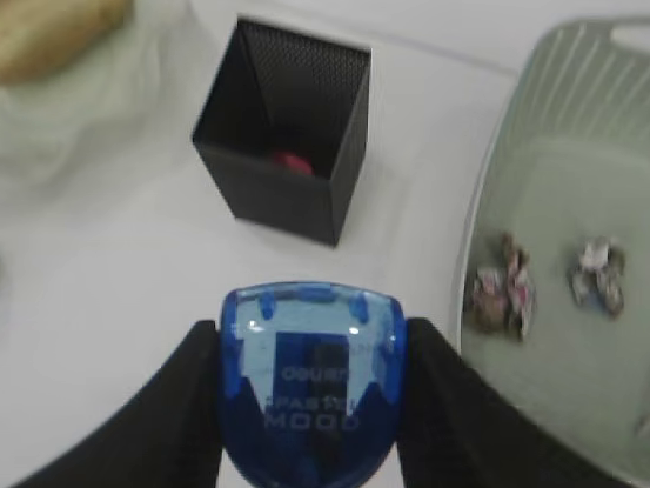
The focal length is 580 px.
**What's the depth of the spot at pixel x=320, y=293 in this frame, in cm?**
11.3 cm, roughly.

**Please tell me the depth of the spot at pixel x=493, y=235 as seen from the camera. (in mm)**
Somewhere near 362 mm.

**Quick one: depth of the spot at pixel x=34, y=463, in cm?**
34.2 cm, roughly.

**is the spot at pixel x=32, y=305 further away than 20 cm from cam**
yes

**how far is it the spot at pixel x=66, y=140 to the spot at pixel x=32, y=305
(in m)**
I'd say 0.114 m.

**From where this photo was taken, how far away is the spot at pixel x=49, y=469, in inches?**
Approximately 2.7 in.

